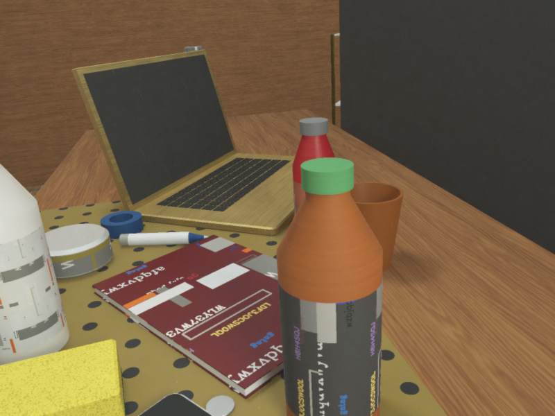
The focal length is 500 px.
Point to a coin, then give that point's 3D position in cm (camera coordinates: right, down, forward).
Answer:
(220, 405), at (-4.0, 14.0, 35.1)

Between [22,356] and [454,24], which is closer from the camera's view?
[22,356]

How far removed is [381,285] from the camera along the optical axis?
0.967 ft

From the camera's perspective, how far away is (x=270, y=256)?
57.5 cm

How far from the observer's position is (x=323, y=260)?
0.27 meters

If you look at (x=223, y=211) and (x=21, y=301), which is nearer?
(x=21, y=301)

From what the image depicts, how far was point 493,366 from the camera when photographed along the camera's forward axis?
0.38m

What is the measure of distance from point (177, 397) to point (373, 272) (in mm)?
175

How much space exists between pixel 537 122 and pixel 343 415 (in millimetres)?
561

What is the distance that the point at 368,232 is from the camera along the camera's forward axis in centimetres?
28.6

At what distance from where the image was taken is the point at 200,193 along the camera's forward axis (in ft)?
2.51

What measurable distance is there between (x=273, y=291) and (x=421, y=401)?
0.583 feet

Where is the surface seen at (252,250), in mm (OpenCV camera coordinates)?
(-29, 49, 569)

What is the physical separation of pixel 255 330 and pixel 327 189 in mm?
194

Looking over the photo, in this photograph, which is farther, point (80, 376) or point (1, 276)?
point (1, 276)

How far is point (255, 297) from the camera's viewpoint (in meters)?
0.47

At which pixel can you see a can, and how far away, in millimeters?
(78, 249), 542 millimeters

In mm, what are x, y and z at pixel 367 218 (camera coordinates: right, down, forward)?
(89, 11, 492)

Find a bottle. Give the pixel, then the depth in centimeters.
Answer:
(330, 299), 27.6 centimeters

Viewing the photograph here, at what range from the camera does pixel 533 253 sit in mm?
545
